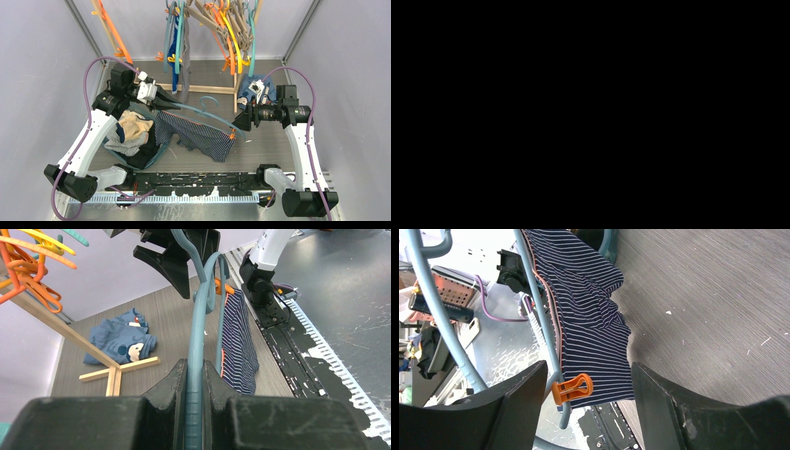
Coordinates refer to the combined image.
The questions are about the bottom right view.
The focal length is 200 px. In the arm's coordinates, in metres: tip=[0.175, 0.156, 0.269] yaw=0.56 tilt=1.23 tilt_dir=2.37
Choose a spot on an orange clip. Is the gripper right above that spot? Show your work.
Orange clip: at (572, 389)
Spot straight below the gripper: (670, 385)
Gap right in the picture ≈ -0.019 m
Gap up in the picture ≈ -0.017 m
Picture right, in the arm's axes = (cos(yaw), sin(yaw)) = (cos(0.56), sin(0.56)) = (0.847, 0.531)
Picture up, in the arm's axes = (-sin(yaw), cos(yaw)) = (-0.531, 0.847)
Move = gap right * picture right + gap up * picture up = -0.019 * (0.847, 0.531) + (-0.017) * (-0.531, 0.847) = (-0.007, -0.024) m
Target = tip + move = (0.175, 0.156) + (-0.007, -0.024) = (0.168, 0.132) m
Length of the move = sqrt((-0.007)^2 + (-0.024)^2) = 0.025 m
Lined up (within 0.02 m)? 0.025 >= 0.02, so no
